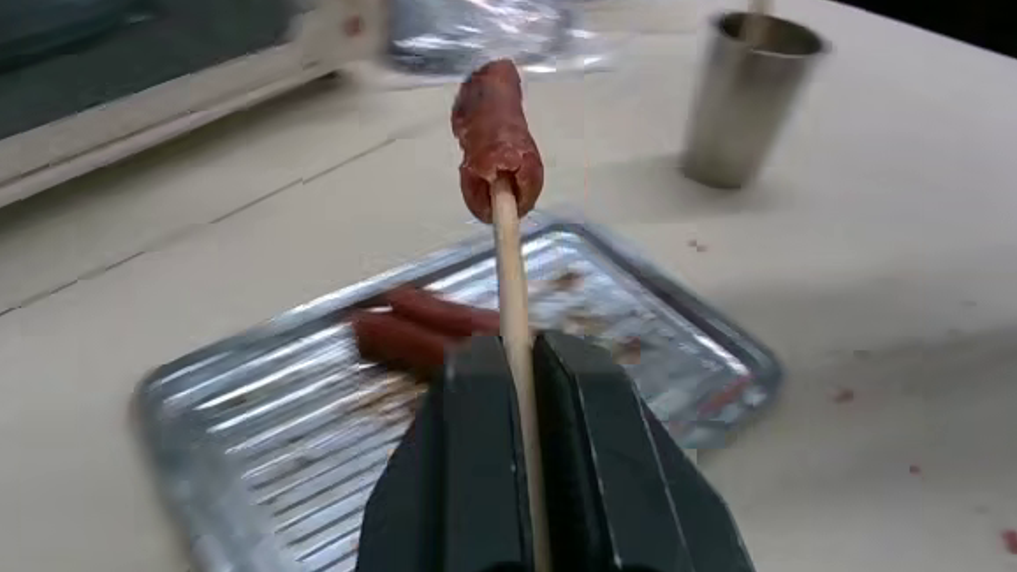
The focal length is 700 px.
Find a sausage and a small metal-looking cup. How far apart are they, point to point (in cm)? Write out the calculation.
Sausage: pixel (490, 122), depth: about 14.8 cm
Small metal-looking cup: pixel (750, 87), depth: about 37.8 cm
Gap in the image plane: about 17.2 cm
Depth gap = 37.8 - 14.8 = 23.0 cm
Distance = sqrt(gap in the image plane^2 + depth gap^2) = sqrt(17.2^2 + 23.0^2) = 28.7 cm
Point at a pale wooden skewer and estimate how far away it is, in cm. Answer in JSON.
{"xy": [504, 210], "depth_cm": 13.0}
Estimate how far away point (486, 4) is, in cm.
49.9
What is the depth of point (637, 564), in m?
0.06
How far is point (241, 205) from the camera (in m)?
0.37
